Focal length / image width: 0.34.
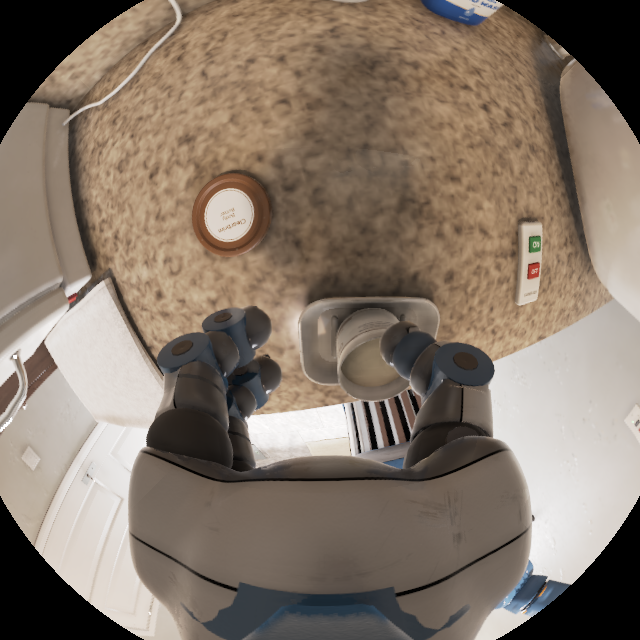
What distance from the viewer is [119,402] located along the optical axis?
26.1cm

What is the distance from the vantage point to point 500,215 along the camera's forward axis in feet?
0.479

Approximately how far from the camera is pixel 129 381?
23.0 centimetres

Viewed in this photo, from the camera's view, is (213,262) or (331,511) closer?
(331,511)

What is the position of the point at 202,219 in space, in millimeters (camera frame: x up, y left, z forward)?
(83, 97, 151)

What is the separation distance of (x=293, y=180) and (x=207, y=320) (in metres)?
0.125

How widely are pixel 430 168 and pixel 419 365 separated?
0.161 m

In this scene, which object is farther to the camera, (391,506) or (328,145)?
(328,145)

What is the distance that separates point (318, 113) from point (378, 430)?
0.616 metres

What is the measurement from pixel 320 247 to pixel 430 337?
4.53 inches

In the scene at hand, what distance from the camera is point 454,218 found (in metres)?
0.154

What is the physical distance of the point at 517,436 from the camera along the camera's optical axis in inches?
27.19

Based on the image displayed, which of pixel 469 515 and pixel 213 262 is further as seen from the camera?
pixel 213 262

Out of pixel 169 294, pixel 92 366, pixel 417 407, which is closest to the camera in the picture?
pixel 169 294

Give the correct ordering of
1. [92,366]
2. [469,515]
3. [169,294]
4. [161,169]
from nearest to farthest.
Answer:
1. [469,515]
2. [161,169]
3. [169,294]
4. [92,366]

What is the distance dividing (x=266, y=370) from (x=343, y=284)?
106mm

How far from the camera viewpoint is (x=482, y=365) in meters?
0.067

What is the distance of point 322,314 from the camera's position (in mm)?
192

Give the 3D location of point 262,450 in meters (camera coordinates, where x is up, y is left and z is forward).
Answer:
(-1.262, 0.556, 1.822)

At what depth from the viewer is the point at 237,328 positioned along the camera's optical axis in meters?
0.087

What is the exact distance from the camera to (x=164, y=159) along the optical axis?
12.8cm

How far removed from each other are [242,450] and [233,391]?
31mm

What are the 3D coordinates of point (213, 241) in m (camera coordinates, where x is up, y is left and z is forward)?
(0.065, 0.089, 0.161)
